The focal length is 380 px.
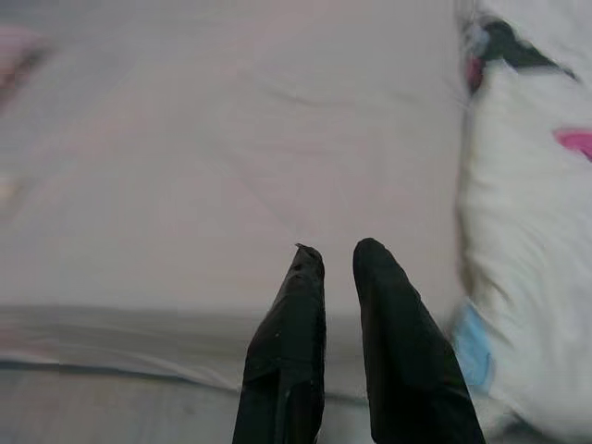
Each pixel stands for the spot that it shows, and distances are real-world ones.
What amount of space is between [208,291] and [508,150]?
1.239 ft

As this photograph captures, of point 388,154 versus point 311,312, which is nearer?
point 311,312

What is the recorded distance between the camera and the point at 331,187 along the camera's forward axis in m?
0.50

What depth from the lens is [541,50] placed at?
0.51 m

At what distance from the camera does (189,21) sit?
824 millimetres

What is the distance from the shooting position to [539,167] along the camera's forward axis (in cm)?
40.4

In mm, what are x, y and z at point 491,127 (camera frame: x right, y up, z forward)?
(226, 113, 448)

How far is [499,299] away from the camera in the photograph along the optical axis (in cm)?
32.7

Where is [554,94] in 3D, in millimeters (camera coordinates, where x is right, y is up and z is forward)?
(312, 157, 466)

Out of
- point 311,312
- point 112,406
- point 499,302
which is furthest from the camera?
point 112,406

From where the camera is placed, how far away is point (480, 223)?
1.252ft

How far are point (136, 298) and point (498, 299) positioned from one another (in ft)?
1.27

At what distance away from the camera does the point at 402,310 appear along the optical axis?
0.07 meters

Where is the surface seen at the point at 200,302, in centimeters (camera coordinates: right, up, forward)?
(-11.6, -9.3, 44.1)

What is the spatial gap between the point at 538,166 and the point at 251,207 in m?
0.34

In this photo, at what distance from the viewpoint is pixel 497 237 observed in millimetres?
362

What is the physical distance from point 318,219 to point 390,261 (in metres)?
0.39

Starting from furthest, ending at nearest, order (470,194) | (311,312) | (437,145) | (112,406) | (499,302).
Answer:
1. (112,406)
2. (437,145)
3. (470,194)
4. (499,302)
5. (311,312)

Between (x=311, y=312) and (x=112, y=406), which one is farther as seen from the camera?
(x=112, y=406)

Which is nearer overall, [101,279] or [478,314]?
[478,314]

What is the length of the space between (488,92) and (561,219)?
7.90 inches

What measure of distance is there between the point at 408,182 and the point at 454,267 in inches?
5.03

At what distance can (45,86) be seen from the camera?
783mm
